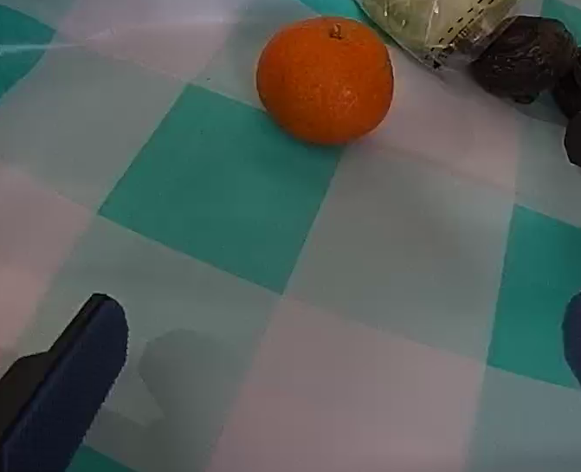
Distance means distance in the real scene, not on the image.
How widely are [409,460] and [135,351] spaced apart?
71 mm

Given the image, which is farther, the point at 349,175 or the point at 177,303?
the point at 349,175

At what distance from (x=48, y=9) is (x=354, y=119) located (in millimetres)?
114

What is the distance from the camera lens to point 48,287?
131 mm

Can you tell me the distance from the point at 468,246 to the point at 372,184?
0.034m

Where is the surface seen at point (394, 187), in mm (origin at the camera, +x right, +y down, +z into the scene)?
(31, -15, 160)

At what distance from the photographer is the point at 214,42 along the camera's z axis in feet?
0.587

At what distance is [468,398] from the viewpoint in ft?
0.421

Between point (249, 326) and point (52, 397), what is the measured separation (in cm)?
5.9

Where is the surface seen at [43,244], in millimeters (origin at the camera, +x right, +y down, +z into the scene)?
(-68, 4, 137)

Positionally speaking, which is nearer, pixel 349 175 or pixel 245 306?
pixel 245 306

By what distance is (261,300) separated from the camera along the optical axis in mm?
137

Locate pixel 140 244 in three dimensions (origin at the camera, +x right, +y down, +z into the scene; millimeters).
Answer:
(-40, 3, 141)

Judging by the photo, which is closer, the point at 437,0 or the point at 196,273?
the point at 196,273

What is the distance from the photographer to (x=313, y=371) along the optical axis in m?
0.129

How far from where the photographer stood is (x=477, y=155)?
0.170 metres

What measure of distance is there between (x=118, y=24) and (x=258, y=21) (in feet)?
0.169

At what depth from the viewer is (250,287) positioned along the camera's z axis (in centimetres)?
13.9

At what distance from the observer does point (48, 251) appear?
13.6 centimetres

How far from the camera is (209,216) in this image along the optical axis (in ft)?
0.485

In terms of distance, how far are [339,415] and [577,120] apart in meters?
0.123
